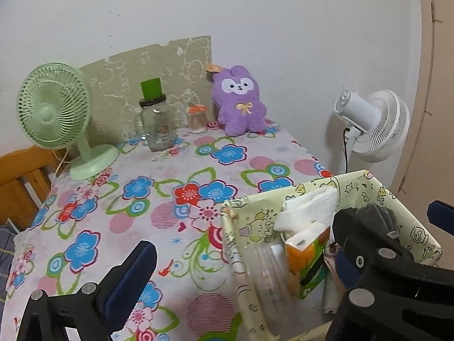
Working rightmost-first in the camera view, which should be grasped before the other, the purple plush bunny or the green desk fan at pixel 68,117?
the purple plush bunny
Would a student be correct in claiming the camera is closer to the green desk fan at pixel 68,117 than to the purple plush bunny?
yes
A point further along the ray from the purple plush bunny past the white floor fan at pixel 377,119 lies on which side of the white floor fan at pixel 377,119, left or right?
right
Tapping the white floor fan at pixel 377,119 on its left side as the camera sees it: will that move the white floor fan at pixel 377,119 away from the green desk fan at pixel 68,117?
yes
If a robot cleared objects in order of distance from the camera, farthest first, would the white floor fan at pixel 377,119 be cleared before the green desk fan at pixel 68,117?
yes
